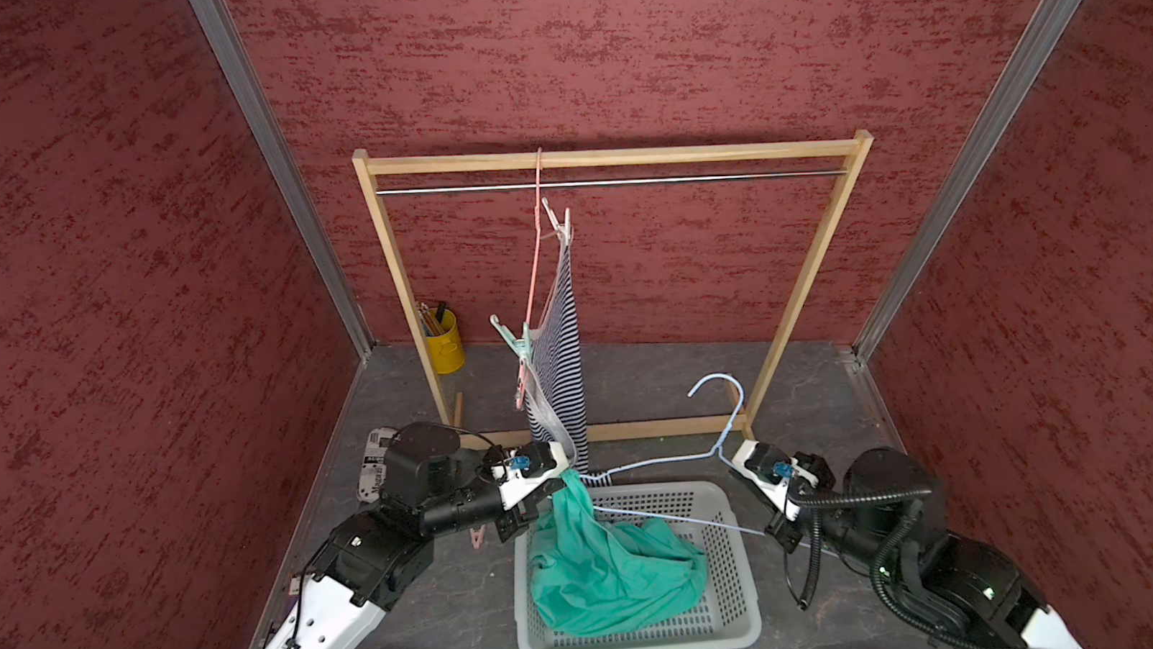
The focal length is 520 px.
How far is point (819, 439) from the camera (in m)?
1.08
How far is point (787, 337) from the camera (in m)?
0.87
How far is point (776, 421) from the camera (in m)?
1.09
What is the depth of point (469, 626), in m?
0.84
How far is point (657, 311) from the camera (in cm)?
118.1
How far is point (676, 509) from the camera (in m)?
0.91
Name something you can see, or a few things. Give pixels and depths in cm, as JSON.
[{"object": "yellow pencil cup", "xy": [448, 357], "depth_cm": 112.3}, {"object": "pink wire hanger", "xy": [520, 398], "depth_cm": 59.2}, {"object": "mint clothespin lower striped", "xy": [522, 347], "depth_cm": 60.7}]
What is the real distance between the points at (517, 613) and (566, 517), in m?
0.19
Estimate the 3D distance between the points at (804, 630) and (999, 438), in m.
0.45
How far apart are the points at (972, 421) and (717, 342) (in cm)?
52.2
